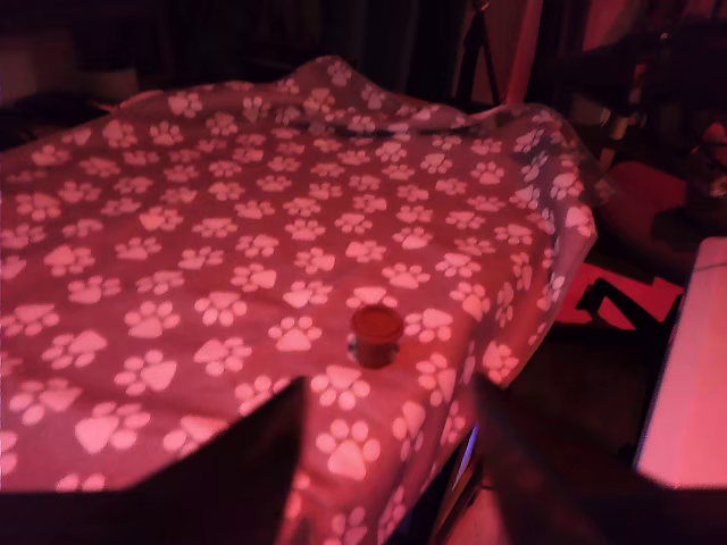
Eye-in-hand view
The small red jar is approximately 25 millimeters in width.
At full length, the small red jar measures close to 37 millimeters.
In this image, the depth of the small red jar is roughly 285 millimeters.
